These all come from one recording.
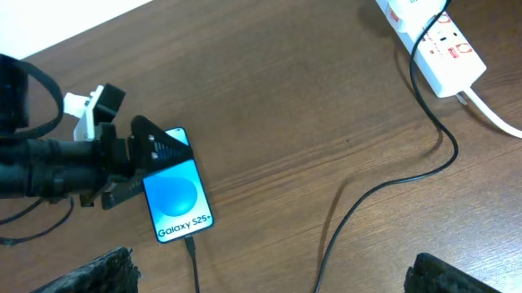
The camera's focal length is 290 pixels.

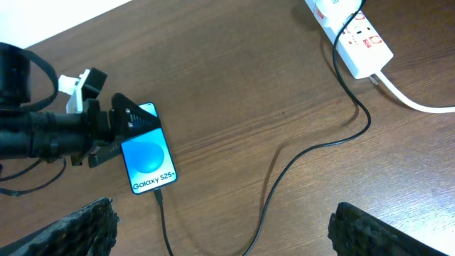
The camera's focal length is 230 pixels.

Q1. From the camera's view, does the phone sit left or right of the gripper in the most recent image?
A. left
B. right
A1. A

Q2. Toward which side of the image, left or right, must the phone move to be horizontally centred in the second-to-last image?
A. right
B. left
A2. A

